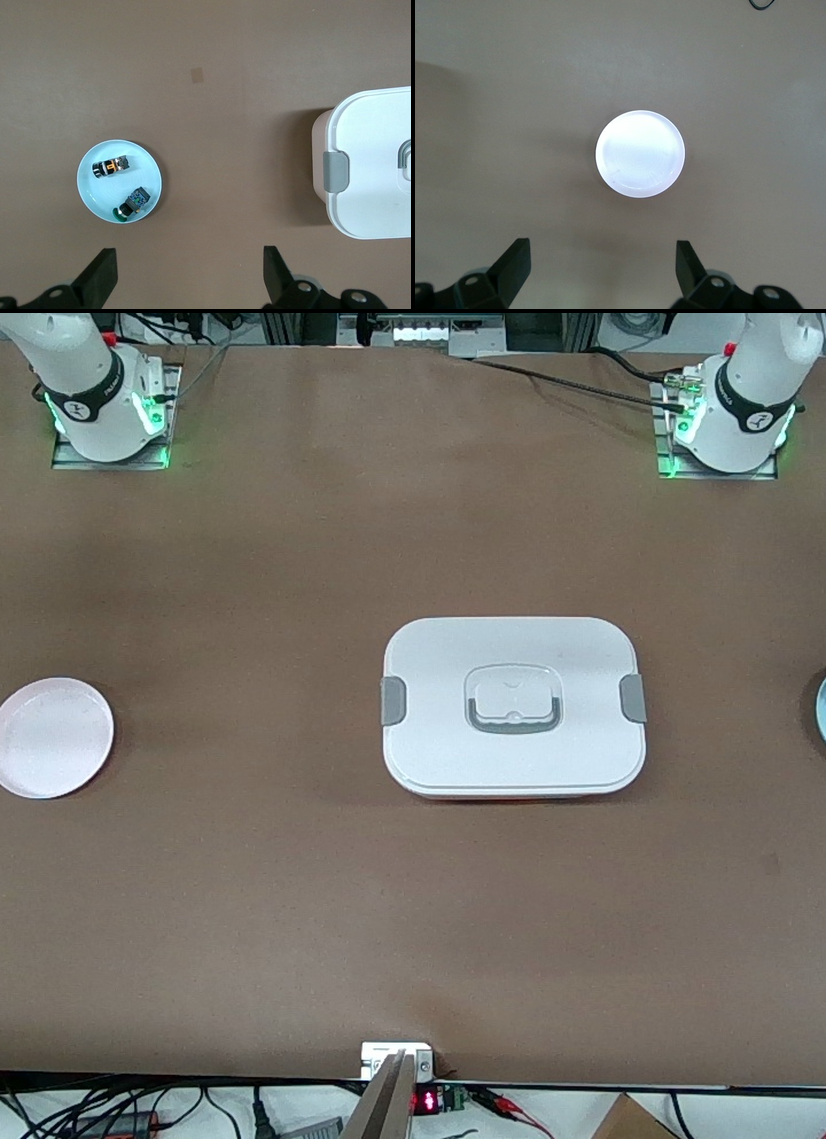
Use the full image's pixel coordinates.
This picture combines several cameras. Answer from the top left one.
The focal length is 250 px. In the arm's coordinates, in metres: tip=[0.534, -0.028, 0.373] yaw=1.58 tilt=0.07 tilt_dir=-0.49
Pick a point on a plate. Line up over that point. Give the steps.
Plate: at (148, 173)
Where the gripper would land: (208, 159)
Gap right in the picture ≈ -0.132 m
Gap up in the picture ≈ -0.029 m
Picture right, in the arm's axes = (cos(yaw), sin(yaw)) = (cos(1.58), sin(1.58)) = (-0.009, 1.000)
Picture up, in the arm's axes = (-sin(yaw), cos(yaw)) = (-1.000, -0.009)
Move = gap right × picture right + gap up × picture up = -0.132 × (-0.009, 1.000) + (-0.029) × (-1.000, -0.009) = (0.030, -0.132) m
Goal = tip + move = (0.534, -0.028) + (0.030, -0.132) = (0.564, -0.160) m
Length of the move = √(0.030² + (-0.132)²) = 0.135 m
Lined up to begin with (within 0.02 m)? 0.135 ≥ 0.02, so no
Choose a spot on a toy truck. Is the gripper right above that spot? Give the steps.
Toy truck: at (111, 166)
Where the gripper would land: (208, 159)
Gap right in the picture ≈ -0.201 m
Gap up in the picture ≈ -0.006 m
Picture right, in the arm's axes = (cos(yaw), sin(yaw)) = (cos(1.58), sin(1.58)) = (-0.009, 1.000)
Picture up, in the arm's axes = (-sin(yaw), cos(yaw)) = (-1.000, -0.009)
Move = gap right × picture right + gap up × picture up = -0.201 × (-0.009, 1.000) + (-0.006) × (-1.000, -0.009) = (0.008, -0.201) m
Goal = tip + move = (0.534, -0.028) + (0.008, -0.201) = (0.542, -0.229) m
Length of the move = √(0.008² + (-0.201)²) = 0.201 m
Lined up (within 0.02 m)? 0.201 ≥ 0.02, so no
